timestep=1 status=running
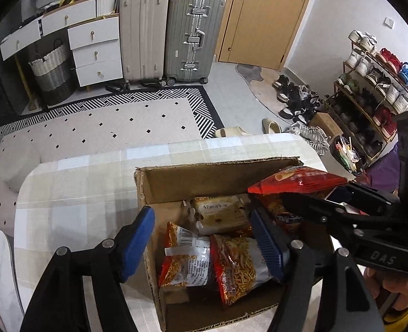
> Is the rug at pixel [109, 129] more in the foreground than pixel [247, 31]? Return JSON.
{"value": true}
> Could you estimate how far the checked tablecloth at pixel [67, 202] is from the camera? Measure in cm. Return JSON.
{"value_cm": 23.5}
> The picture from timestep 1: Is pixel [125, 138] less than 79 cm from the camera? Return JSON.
{"value": false}
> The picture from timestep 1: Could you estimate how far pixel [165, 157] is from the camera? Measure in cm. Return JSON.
{"value_cm": 33.6}
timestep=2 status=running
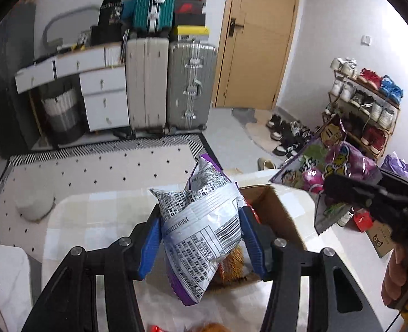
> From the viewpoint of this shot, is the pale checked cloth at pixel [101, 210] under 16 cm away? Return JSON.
{"value": false}
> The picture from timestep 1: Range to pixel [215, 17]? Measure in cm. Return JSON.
{"value_cm": 99.8}
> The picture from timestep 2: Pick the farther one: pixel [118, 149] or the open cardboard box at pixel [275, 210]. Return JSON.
{"value": "pixel [118, 149]"}
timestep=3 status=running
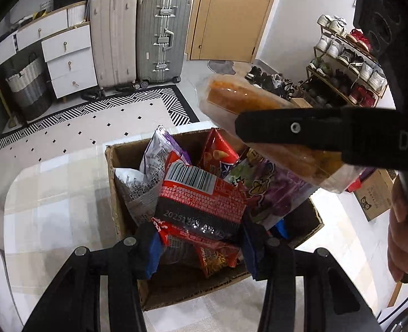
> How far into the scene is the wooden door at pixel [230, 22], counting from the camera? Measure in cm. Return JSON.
{"value_cm": 167.2}
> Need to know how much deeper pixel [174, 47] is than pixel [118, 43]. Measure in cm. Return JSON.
{"value_cm": 24.4}
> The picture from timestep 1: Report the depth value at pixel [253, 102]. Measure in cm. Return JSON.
{"value_cm": 151.2}
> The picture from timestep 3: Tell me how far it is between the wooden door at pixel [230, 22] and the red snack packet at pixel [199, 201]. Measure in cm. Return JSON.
{"value_cm": 250.3}
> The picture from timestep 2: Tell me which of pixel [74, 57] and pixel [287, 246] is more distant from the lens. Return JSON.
{"value": "pixel [74, 57]"}
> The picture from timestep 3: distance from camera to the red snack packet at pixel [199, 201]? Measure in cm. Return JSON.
{"value_cm": 9.5}
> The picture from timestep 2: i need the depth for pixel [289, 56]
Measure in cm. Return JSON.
{"value_cm": 211.8}
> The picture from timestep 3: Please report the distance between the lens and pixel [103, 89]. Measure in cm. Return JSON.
{"value_cm": 130.1}
